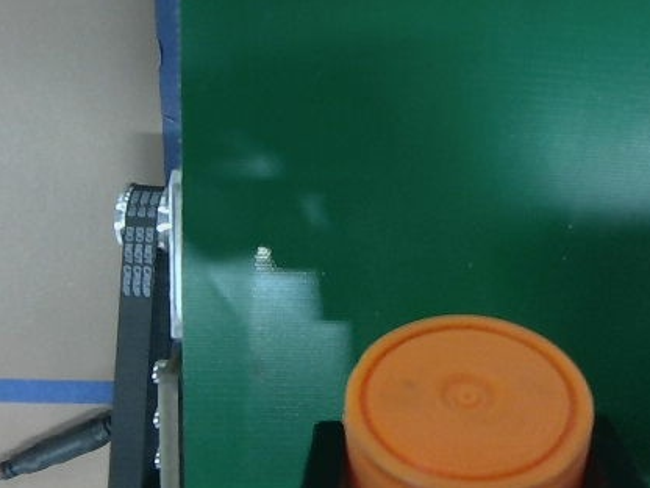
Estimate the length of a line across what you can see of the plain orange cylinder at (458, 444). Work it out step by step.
Physical size ≈ 4.4 cm
Edge pixels: (347, 444), (588, 444)
Size in the image = 588 - 347 = 241 px
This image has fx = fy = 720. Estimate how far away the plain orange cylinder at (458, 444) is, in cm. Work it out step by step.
Distance = focal length × physical size / size in the image = 720 × 4.4 / 241 = 13.1 cm
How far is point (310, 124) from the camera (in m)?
0.181
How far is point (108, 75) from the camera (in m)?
0.246
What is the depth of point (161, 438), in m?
0.205
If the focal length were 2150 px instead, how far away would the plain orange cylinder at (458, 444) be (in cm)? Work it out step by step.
Distance = focal length × physical size / size in the image = 2150 × 4.4 / 241 = 39.3 cm
